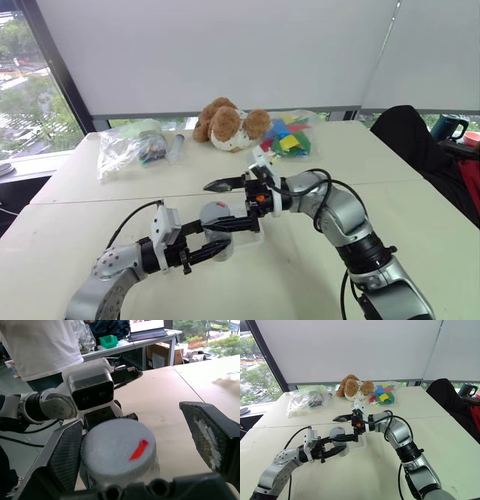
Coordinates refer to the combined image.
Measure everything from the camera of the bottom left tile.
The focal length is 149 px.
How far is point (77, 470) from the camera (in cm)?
7.9
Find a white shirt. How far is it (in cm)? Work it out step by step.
Position in the image: (45, 342)
Edges: (9, 353), (72, 331)
Size in pixels = √((72 − 9)² + (353 − 331)²) = 67 px
True size ≈ 37.8 cm
Depth = focal length × true size ÷ size in pixels = 149 × 37.8 ÷ 67 = 84.1 cm
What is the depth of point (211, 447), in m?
0.069
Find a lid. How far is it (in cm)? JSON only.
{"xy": [118, 449], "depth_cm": 8.5}
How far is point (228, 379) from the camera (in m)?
0.476
